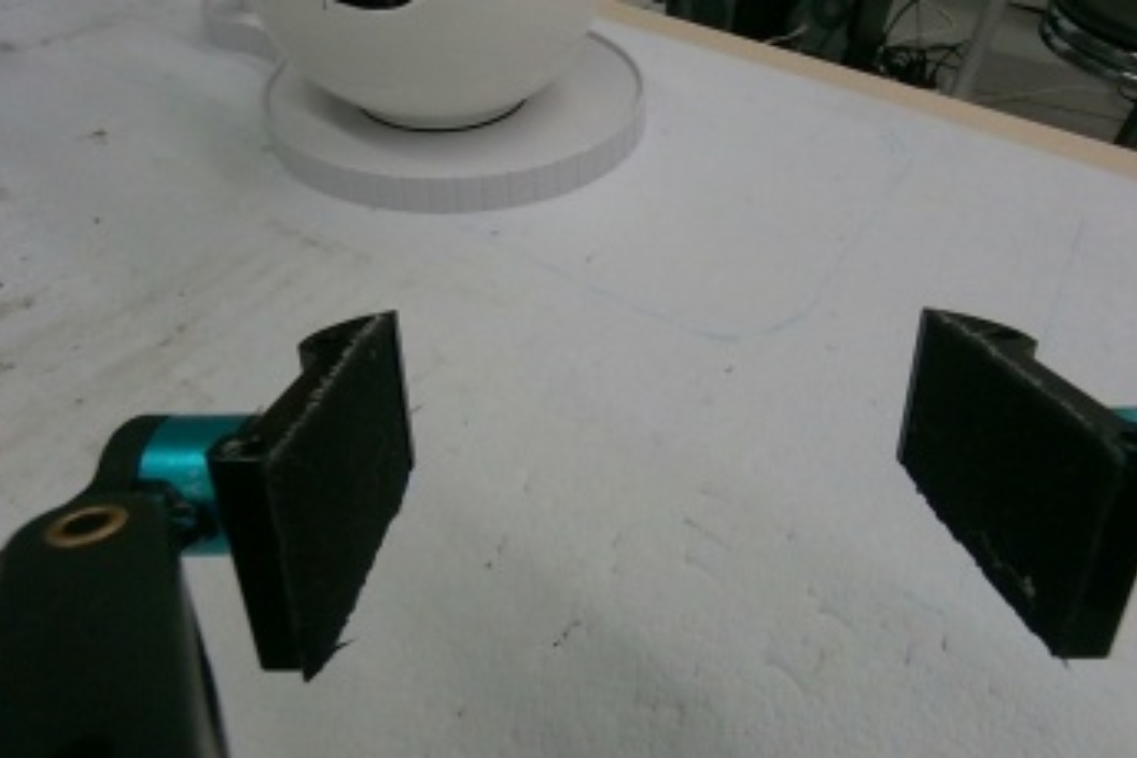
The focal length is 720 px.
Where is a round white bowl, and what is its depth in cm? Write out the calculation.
Pixel: (436, 60)
Edge pixels: (291, 64), (568, 64)
Apparent size = 568 − 291 = 277 px
Real size ≈ 10.3 cm
Distance from the camera = focal length × real size ÷ apparent size = 720 × 10.3 ÷ 277 = 26.8 cm
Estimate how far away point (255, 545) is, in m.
0.07
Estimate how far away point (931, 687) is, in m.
0.15
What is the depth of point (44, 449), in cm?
19.2
